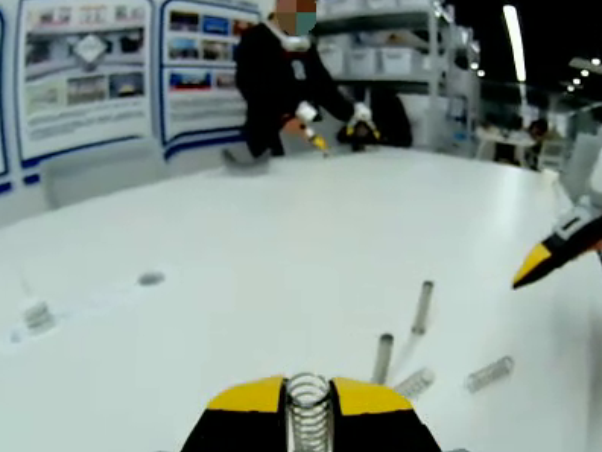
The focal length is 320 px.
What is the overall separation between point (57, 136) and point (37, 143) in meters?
0.137

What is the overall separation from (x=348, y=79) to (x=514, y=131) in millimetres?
4163

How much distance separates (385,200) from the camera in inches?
29.66

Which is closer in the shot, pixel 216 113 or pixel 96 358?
pixel 96 358

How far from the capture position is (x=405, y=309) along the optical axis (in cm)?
34.5

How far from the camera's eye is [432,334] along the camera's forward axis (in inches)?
11.87

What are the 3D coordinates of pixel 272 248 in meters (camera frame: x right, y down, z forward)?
(-0.044, 0.035, 0.501)

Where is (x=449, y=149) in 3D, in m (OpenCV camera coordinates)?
(1.475, -0.757, 2.916)

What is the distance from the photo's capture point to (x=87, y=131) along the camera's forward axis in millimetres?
1608

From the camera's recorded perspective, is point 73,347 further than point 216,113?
No

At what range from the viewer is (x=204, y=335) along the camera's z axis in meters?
0.306

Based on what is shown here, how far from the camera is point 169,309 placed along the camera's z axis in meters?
0.343

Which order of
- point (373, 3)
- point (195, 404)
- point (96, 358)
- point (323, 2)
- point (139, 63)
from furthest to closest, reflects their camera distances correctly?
point (323, 2) → point (373, 3) → point (139, 63) → point (96, 358) → point (195, 404)

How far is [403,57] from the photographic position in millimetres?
2198

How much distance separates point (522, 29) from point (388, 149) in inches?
170.72

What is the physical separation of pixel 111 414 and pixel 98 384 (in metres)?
0.042

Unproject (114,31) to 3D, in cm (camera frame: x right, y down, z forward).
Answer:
(-117.5, -123.2, 151.8)

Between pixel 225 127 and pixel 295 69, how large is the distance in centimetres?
108.8

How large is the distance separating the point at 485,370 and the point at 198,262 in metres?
0.395

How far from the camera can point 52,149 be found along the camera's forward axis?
145.7 centimetres

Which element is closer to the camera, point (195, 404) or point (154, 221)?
point (195, 404)

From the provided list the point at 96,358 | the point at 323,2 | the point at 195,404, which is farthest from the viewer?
the point at 323,2

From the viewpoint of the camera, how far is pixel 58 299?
13.31 inches
